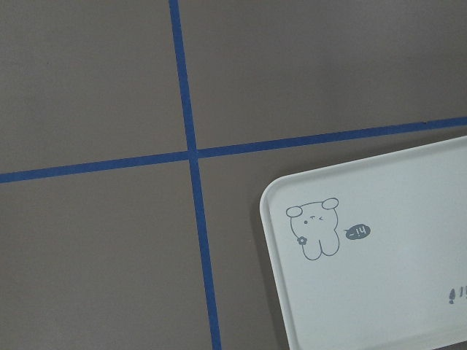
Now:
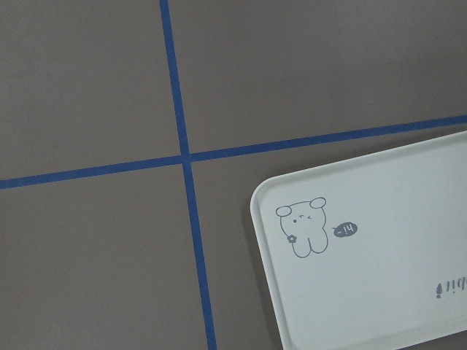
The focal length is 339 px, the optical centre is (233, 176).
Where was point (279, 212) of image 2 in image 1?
[289, 212]
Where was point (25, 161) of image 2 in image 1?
[23, 154]
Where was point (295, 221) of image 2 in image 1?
[305, 222]
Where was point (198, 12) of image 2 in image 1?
out of view
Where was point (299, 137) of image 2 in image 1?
[312, 134]
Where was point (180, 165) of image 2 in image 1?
[187, 161]
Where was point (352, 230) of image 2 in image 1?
[365, 233]
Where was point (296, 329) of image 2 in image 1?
[304, 333]
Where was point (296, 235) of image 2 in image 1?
[307, 236]
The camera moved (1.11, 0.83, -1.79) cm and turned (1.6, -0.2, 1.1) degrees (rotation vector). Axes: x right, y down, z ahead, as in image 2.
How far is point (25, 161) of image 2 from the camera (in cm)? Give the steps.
In image 1: (23, 154)
Lens distortion: small
With the camera's turn undone = (23, 154) rotated by (-1.6, 0.2, -1.1) degrees = (25, 168)
Disparity in y = 168 - 161 = 7 px, too small to triangulate
Depth by eye ≈ 38.4 cm
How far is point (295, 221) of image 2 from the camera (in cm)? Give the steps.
In image 1: (305, 222)
Lens distortion: small
With the camera's turn undone = (305, 222) rotated by (-1.6, 0.2, -1.1) degrees = (308, 230)
Disparity in x = 308 - 295 = 13 px
Pixels from centre = 308 - 233 = 75 px
Depth = (focal length × move right - pixels from centre × move ahead) / disparity = (339 × 1.11 - 75 × (-1.79)) / 13 = (376.29 - (-134.25)) / 13 = 510.54 / 13 = 39.3 cm
